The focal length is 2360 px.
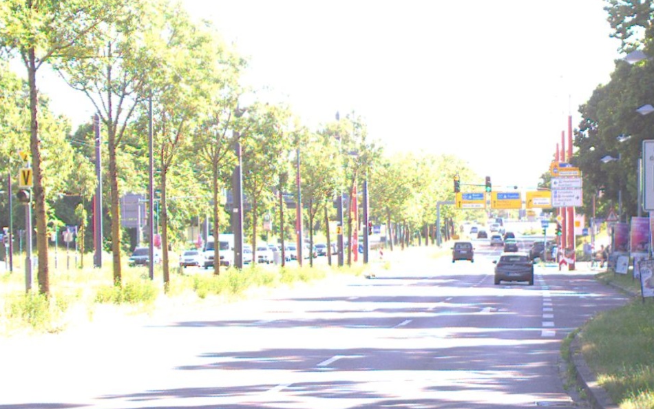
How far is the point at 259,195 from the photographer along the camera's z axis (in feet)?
255

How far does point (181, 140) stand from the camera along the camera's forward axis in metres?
61.9

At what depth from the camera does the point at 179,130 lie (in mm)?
62452

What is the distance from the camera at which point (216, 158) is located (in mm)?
73775

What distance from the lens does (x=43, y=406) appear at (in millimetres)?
22714

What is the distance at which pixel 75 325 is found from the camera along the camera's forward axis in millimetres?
38790

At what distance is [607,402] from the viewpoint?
23271 mm

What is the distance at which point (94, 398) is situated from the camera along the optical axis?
78.4 ft

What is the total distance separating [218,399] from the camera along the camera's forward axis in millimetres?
23861
